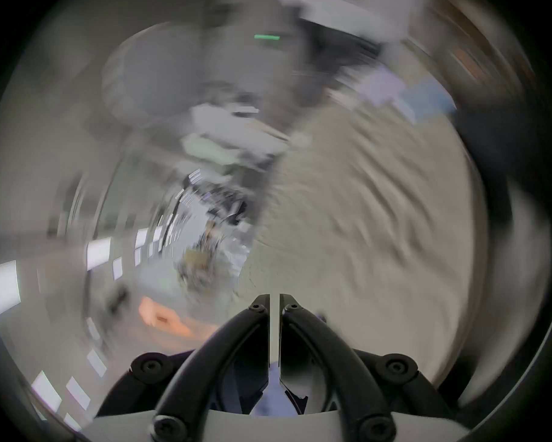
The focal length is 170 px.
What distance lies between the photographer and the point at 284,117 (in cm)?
109.0

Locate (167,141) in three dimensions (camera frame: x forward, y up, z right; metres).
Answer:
(5.086, 2.912, -3.952)

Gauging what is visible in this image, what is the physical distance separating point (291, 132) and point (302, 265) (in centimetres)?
106.8

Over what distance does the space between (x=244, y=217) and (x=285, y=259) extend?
12.358ft

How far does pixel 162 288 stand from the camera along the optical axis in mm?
5729

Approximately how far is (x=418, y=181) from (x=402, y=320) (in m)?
0.286

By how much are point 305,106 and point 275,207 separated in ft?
2.238

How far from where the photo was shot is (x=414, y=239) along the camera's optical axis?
268mm

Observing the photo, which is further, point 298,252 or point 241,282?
point 241,282

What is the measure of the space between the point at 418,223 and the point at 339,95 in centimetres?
84.6

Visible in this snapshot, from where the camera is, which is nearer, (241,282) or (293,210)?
(293,210)

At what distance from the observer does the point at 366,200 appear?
1.421 ft

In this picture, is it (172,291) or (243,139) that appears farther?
(172,291)

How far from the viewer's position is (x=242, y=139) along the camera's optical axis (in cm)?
339.5

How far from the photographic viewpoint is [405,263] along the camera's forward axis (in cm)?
26.6

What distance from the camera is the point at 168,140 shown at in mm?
5101

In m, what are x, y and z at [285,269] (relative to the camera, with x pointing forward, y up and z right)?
(0.661, -0.189, 0.036)

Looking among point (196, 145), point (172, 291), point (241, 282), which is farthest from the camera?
point (172, 291)

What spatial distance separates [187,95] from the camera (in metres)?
1.011

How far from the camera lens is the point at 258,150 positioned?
3691 millimetres

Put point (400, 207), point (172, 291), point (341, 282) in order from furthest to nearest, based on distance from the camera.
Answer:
point (172, 291) → point (341, 282) → point (400, 207)

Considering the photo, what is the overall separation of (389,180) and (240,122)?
2989 mm

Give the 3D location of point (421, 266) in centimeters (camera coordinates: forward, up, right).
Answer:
(23.2, -8.2, 26.4)
